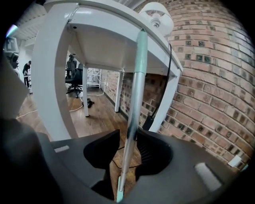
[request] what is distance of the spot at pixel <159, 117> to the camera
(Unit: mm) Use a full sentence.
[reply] Relative to the camera, the spot at pixel <159, 117> sits at a depth of 382 mm.
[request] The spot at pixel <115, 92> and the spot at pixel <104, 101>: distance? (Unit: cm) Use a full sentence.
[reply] Going straight from the spot at pixel <115, 92> to the spot at pixel <104, 101> covers 44.3 cm.
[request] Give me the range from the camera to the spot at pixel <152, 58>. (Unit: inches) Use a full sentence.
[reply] The camera is separated from the spot at pixel <152, 58> by 6.2 in.
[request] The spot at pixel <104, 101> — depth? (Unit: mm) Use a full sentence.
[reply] Along the camera's viewing axis, the spot at pixel <104, 101> is 1429 mm out.
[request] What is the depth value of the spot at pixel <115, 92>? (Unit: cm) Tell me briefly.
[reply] The depth of the spot at pixel <115, 92> is 118.3 cm.
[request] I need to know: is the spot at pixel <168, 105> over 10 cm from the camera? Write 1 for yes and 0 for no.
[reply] 1
